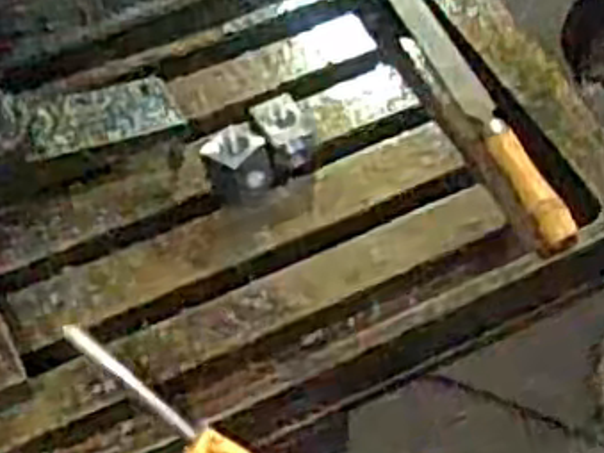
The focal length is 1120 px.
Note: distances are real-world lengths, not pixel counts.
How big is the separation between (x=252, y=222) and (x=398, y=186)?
0.080 metres

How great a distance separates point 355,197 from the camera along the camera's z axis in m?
0.591

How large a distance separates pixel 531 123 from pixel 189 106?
0.195m

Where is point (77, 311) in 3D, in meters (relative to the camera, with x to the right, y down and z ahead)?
(-0.110, 0.042, 0.564)

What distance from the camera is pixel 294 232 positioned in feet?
1.906

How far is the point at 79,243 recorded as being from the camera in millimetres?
585

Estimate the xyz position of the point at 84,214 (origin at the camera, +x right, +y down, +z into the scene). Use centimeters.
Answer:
(-11.2, -0.6, 59.2)

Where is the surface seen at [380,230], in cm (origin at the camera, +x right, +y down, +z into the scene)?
(4.1, 0.2, 58.1)

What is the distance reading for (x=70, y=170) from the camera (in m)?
0.598

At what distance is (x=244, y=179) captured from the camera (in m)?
0.589

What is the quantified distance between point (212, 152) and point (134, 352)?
0.366 ft

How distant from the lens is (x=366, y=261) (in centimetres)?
57.7

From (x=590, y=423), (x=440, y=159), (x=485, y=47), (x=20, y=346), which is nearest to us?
(x=20, y=346)

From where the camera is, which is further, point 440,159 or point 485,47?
point 485,47

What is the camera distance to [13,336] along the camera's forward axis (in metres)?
0.534

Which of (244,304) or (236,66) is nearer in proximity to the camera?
(244,304)

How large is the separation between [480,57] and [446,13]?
0.040 metres

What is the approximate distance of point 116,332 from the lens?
560mm

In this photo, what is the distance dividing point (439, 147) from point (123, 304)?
189 mm

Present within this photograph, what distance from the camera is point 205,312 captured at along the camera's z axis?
1.836 feet

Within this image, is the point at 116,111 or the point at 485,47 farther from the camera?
the point at 485,47

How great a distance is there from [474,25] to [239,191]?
196 mm

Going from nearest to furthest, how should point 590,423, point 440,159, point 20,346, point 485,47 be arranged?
point 20,346, point 440,159, point 485,47, point 590,423
